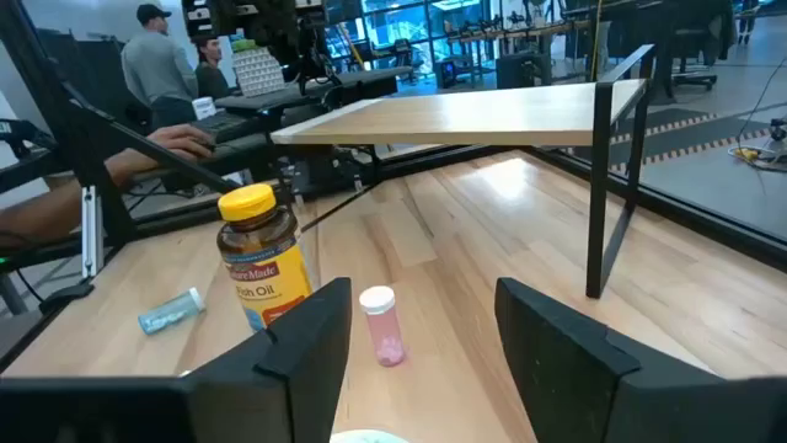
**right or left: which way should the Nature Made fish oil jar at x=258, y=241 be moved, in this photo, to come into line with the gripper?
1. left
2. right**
2. right

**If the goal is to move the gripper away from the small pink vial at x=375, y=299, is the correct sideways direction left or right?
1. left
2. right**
2. right

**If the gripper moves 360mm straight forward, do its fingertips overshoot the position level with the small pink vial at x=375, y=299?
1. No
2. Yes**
2. Yes

